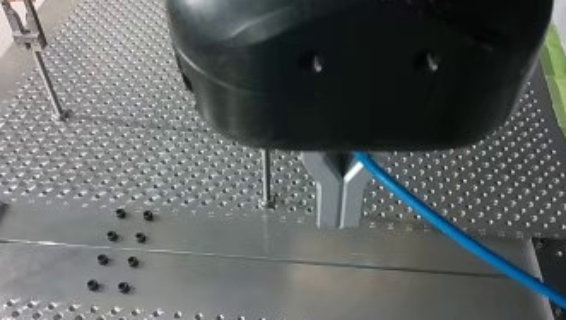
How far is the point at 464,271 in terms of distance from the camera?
20.84 inches

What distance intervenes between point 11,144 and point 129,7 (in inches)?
13.29

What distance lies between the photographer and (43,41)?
60.9cm

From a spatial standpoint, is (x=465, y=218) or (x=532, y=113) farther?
(x=532, y=113)

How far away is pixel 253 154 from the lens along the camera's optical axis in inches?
25.49

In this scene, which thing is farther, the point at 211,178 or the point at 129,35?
the point at 129,35

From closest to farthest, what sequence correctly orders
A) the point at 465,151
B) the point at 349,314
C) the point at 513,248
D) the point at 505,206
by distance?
the point at 349,314 < the point at 513,248 < the point at 505,206 < the point at 465,151

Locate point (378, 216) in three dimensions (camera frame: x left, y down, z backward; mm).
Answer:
(-107, 63, -578)

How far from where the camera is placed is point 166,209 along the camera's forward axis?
58.4 centimetres

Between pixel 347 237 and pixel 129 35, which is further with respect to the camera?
pixel 129 35

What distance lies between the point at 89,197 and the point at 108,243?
0.073 m

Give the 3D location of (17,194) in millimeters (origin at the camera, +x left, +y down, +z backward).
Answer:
(299, 39, -598)

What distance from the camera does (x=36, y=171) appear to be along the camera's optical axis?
24.50 inches

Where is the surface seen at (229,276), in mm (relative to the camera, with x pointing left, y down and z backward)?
(54, 118, -523)

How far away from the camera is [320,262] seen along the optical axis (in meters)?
0.535

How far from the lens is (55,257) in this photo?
1.763 ft

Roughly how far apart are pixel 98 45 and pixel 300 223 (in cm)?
45.0

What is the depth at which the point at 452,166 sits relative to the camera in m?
0.633

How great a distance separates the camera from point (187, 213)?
1.903 ft

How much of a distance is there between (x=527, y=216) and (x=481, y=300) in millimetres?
133

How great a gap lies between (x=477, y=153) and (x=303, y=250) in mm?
270

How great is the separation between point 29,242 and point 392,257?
38.0 centimetres

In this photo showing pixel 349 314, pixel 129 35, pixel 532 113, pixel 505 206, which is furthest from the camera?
pixel 129 35
